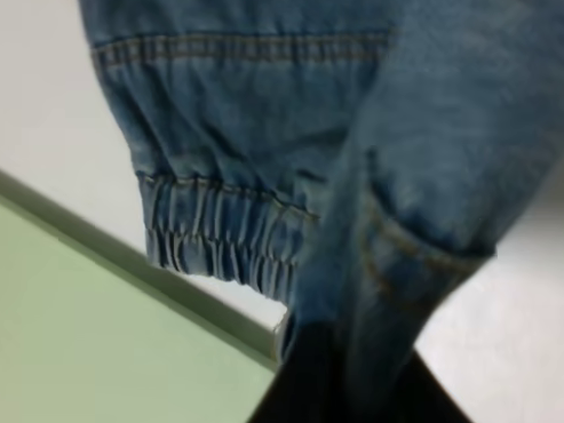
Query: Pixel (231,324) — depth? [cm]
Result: 37.4 centimeters
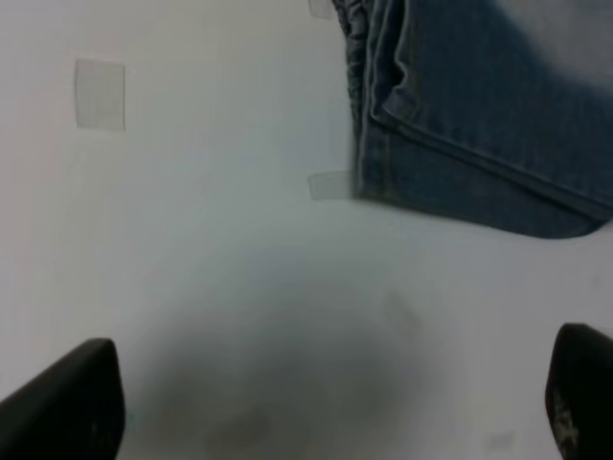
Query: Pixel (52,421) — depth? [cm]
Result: 9.4 centimeters
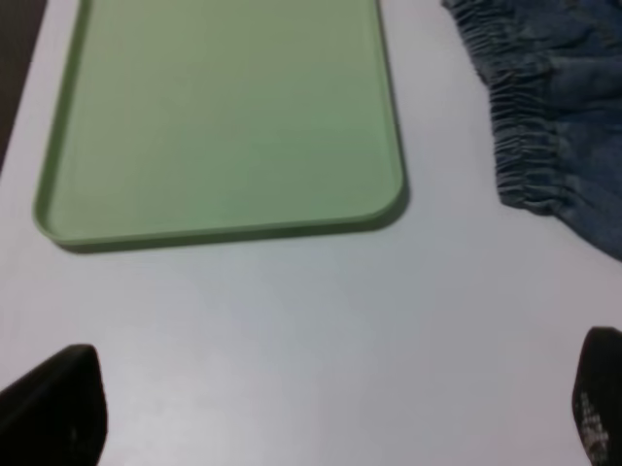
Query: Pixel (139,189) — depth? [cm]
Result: 40.7 centimeters
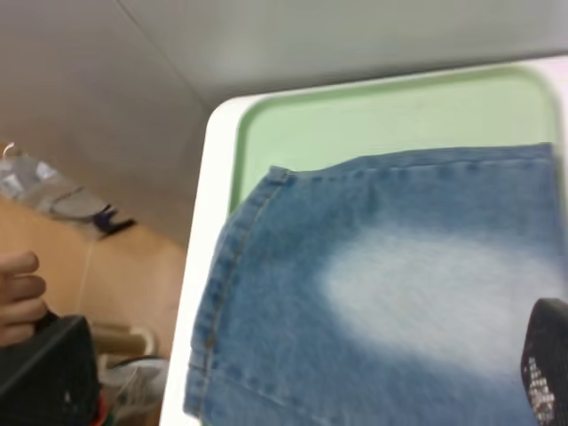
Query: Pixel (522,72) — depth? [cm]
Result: 49.6 centimeters
